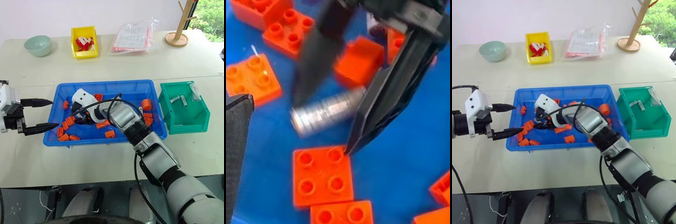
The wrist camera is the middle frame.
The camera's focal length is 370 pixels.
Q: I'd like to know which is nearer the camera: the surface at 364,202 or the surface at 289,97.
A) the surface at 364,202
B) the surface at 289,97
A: A)
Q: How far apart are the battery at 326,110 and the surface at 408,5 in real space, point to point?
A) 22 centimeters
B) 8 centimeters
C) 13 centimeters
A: B)
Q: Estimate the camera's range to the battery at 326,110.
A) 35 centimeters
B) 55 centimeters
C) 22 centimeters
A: C)
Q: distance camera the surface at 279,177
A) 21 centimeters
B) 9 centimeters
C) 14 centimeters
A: A)
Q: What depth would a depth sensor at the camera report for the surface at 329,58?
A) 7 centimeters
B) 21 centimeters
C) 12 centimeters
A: B)
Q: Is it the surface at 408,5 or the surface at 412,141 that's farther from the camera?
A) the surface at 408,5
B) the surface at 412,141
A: B)
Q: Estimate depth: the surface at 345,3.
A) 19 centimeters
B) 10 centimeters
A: A)
